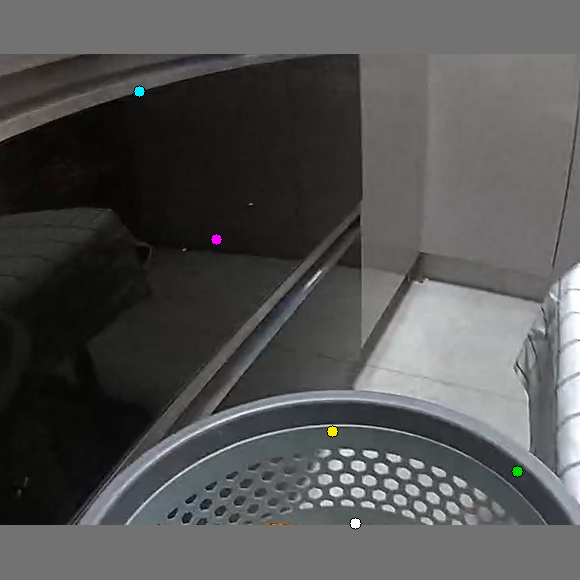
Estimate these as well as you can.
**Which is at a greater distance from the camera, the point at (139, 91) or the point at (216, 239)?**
The point at (216, 239).

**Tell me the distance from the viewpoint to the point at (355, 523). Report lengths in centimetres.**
32.2 cm.

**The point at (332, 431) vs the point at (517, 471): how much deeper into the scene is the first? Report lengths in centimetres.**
6.2 cm.

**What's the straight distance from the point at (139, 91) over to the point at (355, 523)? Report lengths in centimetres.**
33.3 cm.

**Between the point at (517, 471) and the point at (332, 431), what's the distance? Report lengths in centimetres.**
11.3 cm.

